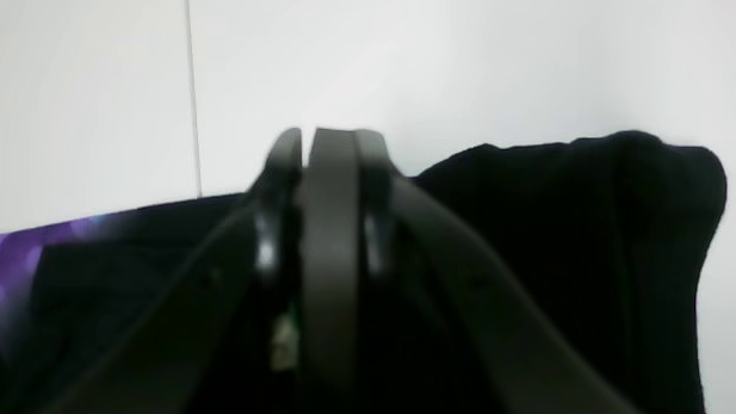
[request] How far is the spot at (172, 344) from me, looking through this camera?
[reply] 7.4 centimeters.
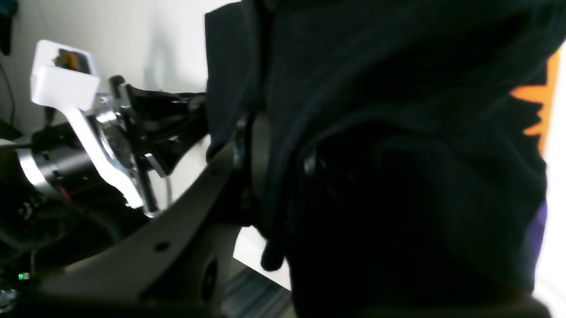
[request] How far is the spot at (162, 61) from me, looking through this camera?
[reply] 32.9 centimeters.
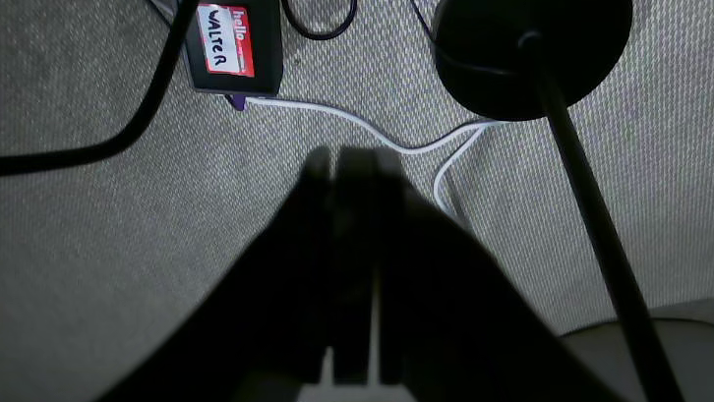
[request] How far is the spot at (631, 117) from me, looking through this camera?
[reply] 52.3 centimeters.
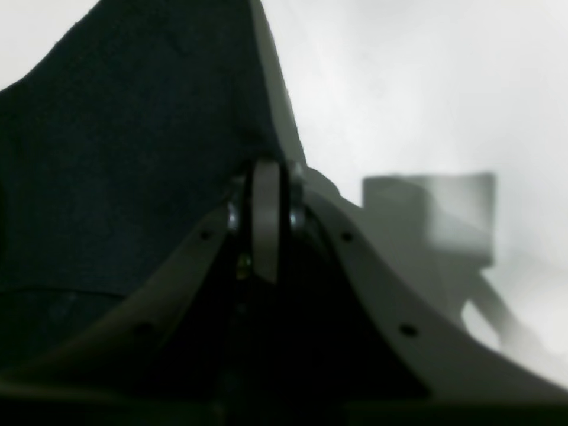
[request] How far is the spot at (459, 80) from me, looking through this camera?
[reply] 11.7 centimeters.
